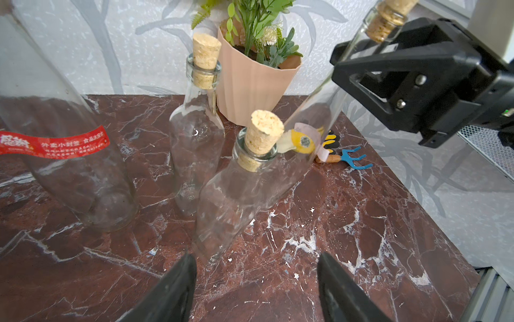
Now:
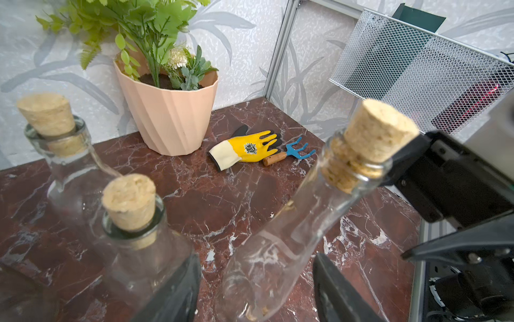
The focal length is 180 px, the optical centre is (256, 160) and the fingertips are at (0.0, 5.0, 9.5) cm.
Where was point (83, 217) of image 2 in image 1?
[190, 142]
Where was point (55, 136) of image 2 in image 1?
[203, 69]
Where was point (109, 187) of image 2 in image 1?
[255, 114]
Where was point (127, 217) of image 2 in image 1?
[264, 140]
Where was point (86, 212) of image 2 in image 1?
[195, 138]
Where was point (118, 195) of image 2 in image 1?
[261, 121]
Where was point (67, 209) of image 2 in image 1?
[183, 131]
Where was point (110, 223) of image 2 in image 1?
[242, 143]
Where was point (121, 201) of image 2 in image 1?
[264, 126]
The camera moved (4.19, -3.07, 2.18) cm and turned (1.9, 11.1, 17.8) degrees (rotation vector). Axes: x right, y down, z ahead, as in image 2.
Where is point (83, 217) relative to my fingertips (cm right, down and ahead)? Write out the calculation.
Match in image 1: (190, 142)
Lens distortion: small
Corrected for the turn = (190, 142) rotated by (-1.9, -11.1, -17.8) degrees = (146, 175)
Parallax in x = 146 − 83 = 63 px
Pixels from centre = 146 − 256 = -110 px
Depth = (focal length × move right − pixels from centre × move ahead) / parallax = (180 × 4.19 − (-110) × 2.18) / 63 = (754.2 − (-239.8)) / 63 = 994 / 63 = 15.8 cm
Right of the camera ≈ -15.2 cm
Down from the camera ≈ 4.7 cm
From the fingertips = (right, down, depth) − fingertips = (-15.2, 4.7, 15.8) − (0.0, 5.0, 9.5) = (-15.2, -0.3, 6.3) cm
Between the fingers? no
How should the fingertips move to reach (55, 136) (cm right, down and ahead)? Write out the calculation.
Match in image 1: (203, 69)
Lens distortion: small
Corrected for the turn = (203, 69) rotated by (-1.9, -11.1, -17.8) degrees = (136, 96)
Parallax in x = 136 − 55 = 81 px
Pixels from centre = 136 − 256 = -120 px
Depth = (focal length × move right − pixels from centre × move ahead) / parallax = (180 × 4.19 − (-120) × 2.18) / 81 = (754.2 − (-261.6)) / 81 = 1015.8 / 81 = 12.5 cm
Right of the camera ≈ -14.0 cm
Down from the camera ≈ -1.5 cm
From the fingertips = (right, down, depth) − fingertips = (-14.0, -1.5, 12.5) − (0.0, 5.0, 9.5) = (-14.0, -6.5, 3.0) cm
Between the fingers? no
